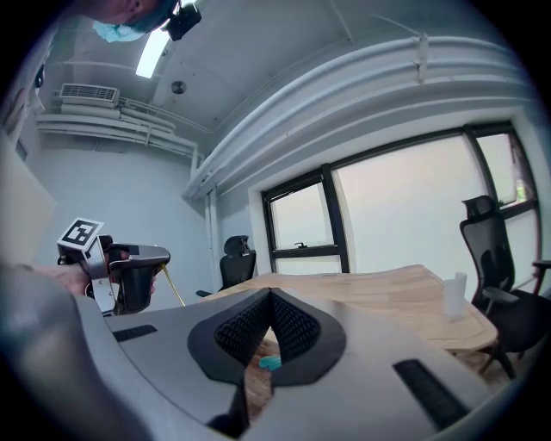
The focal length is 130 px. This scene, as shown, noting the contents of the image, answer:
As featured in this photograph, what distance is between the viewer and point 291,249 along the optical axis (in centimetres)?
154.2

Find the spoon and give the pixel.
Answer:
(172, 289)

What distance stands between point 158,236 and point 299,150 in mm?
2044

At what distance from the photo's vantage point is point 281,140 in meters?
1.106

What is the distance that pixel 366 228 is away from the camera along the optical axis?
3.571ft

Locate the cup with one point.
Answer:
[453, 295]

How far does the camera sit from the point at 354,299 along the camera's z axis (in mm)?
504

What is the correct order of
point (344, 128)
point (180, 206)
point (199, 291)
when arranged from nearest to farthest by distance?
point (344, 128), point (199, 291), point (180, 206)

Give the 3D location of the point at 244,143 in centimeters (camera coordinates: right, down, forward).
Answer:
(-30.9, -77.6, 114.1)

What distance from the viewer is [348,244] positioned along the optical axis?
1.139 metres

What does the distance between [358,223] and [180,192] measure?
2445mm

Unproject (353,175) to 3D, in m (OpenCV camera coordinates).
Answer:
(0.787, -0.481, 1.164)

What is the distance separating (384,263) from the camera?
0.964 meters

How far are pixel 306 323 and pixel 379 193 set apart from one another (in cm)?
138.4

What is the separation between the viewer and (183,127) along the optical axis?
1.570 m

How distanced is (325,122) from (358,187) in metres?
0.687

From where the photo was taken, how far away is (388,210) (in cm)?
96.3

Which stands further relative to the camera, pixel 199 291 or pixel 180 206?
pixel 180 206

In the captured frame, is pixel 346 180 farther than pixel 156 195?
No
